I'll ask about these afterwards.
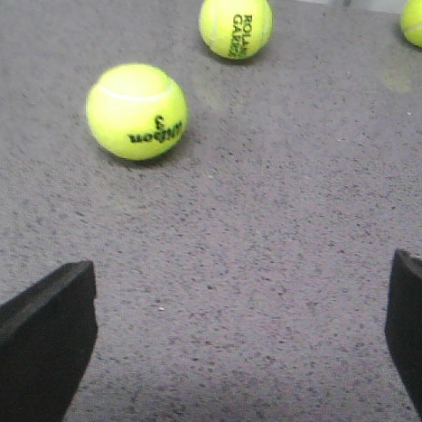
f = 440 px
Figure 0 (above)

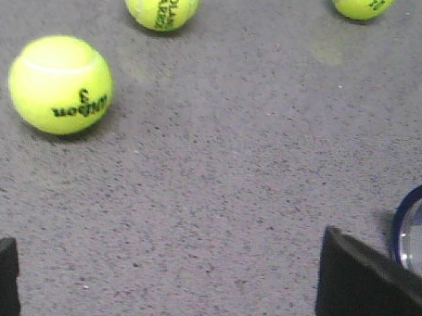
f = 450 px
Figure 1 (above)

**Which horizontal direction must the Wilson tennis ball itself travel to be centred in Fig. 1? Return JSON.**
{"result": "right"}

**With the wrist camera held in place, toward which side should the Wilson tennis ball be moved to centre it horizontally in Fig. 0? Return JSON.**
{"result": "right"}

